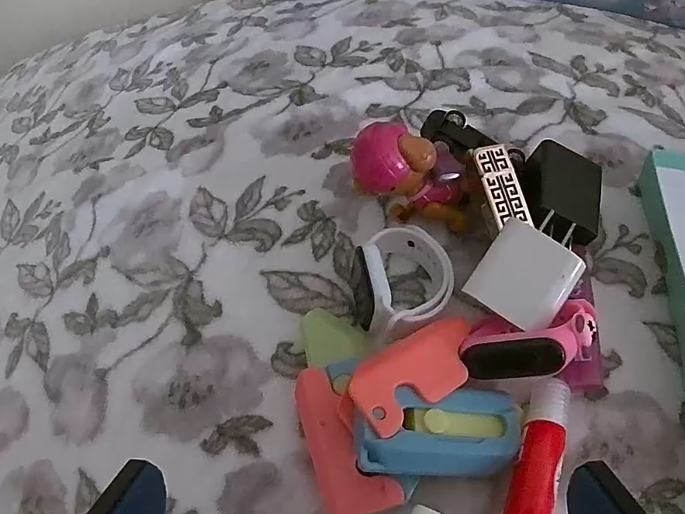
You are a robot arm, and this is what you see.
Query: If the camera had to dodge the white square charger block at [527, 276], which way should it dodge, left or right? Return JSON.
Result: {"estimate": "left"}
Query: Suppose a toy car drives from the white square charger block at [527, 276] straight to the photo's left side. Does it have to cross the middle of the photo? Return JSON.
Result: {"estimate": "yes"}
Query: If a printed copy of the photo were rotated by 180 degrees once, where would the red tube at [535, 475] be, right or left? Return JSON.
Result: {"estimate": "left"}
